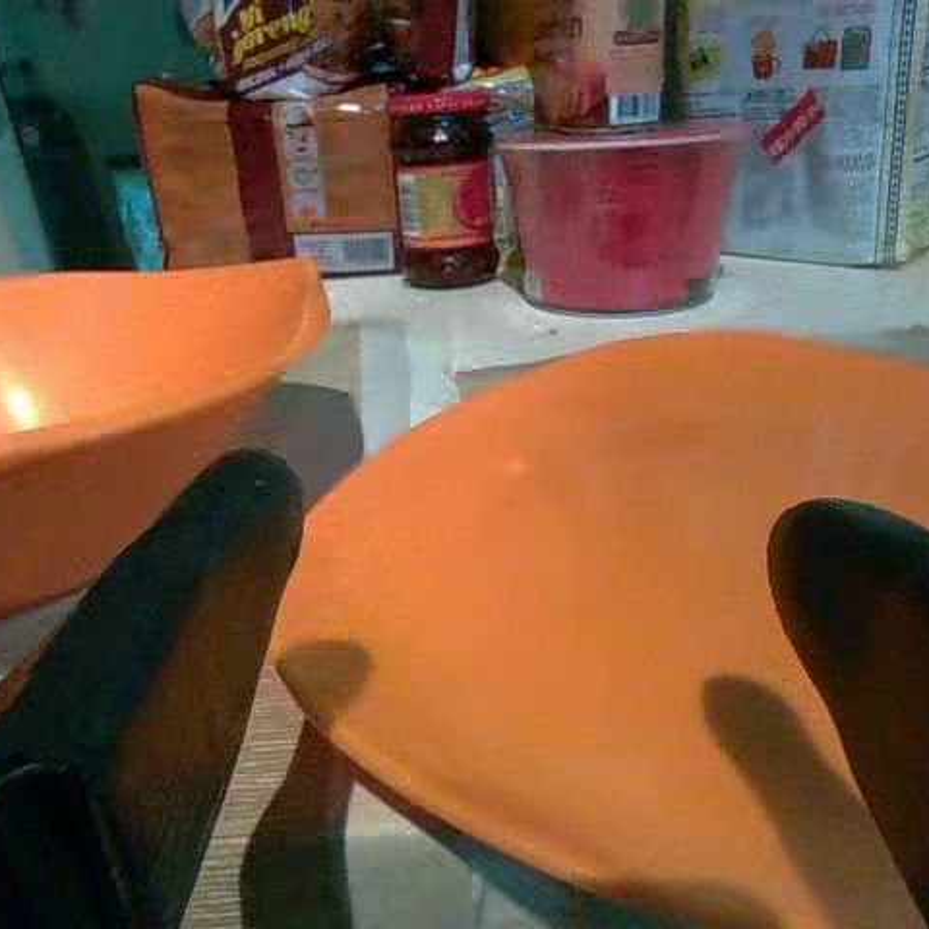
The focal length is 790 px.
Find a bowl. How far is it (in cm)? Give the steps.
Pixel: (620, 211)
Opposite edges: (519, 224), (722, 215)
Span in pixels = √((722 - 519)² + (224 - 215)²) = 203 px
Physical span ≈ 10.0 cm
Depth = focal length · physical span / span in pixels = 790 · 10.0 / 203 = 38.9 cm
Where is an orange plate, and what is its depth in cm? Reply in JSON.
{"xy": [531, 628], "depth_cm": 16.5}
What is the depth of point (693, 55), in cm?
45.7
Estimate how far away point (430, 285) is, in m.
0.48
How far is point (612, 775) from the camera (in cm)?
12.7
